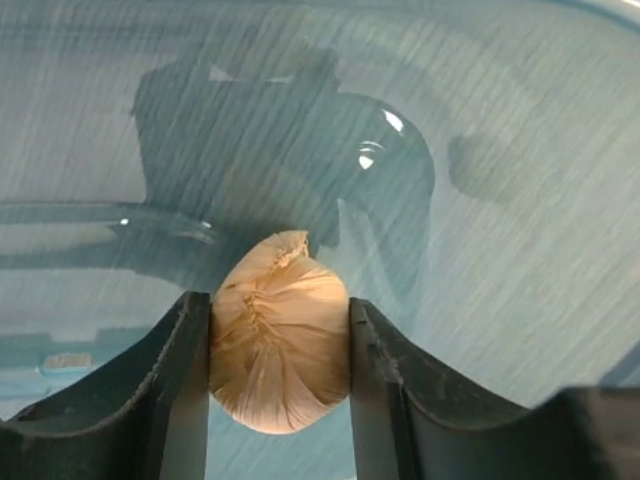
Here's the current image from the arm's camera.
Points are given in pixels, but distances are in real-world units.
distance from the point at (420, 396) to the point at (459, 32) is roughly 9.6 centimetres
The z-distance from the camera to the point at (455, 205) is 16.4 centimetres.
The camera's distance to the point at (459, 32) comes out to 13.7 centimetres.
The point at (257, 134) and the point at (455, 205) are 6.3 centimetres apart.
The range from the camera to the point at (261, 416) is 13.2 centimetres.
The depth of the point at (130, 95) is 13.0 centimetres.
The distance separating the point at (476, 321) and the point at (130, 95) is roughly 13.3 centimetres.
